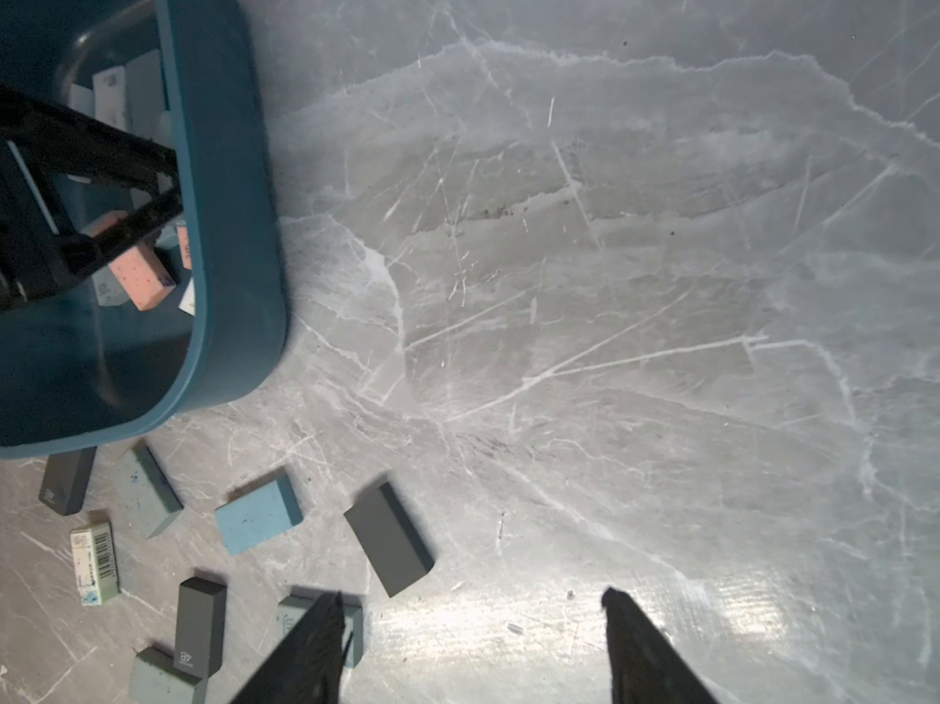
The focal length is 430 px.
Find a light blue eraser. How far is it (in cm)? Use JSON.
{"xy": [264, 513], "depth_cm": 22.4}
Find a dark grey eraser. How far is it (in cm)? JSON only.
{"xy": [68, 467], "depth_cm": 26.1}
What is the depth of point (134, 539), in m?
0.26
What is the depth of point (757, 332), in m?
0.17
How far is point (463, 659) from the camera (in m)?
0.21
